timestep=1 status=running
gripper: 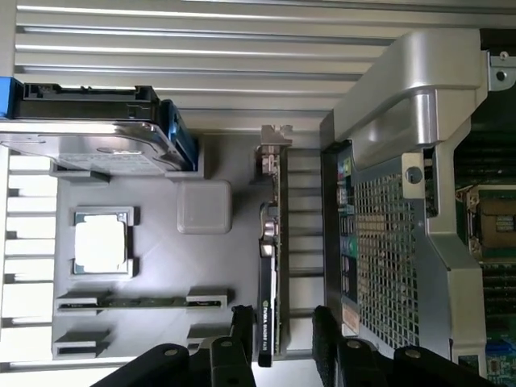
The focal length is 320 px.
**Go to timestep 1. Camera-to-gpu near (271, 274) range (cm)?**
23

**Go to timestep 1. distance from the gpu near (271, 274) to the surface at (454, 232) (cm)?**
12

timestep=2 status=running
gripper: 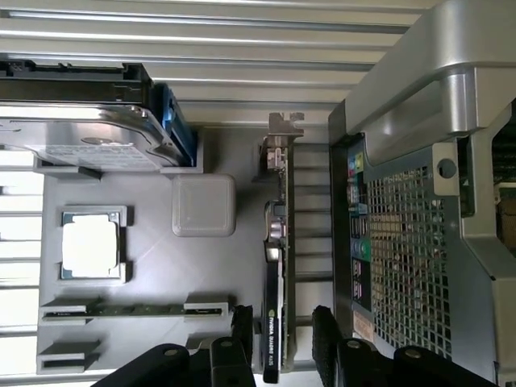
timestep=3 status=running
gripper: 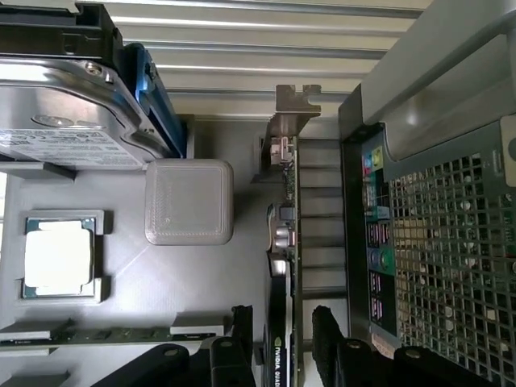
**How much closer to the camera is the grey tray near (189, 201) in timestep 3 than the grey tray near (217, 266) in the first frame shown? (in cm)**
20

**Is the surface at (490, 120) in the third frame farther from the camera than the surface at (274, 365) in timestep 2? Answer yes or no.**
no

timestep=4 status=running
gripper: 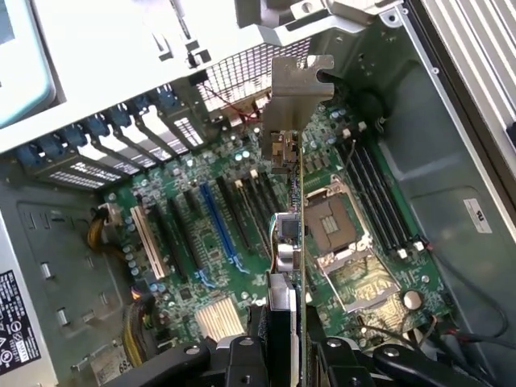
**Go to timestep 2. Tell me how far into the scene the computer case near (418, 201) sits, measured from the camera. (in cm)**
17

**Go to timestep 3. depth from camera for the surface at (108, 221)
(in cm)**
24

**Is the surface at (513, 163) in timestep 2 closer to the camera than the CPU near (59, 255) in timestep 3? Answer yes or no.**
no

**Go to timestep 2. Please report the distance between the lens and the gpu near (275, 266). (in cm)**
21

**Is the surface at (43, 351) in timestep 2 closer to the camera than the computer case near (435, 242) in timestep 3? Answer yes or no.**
no

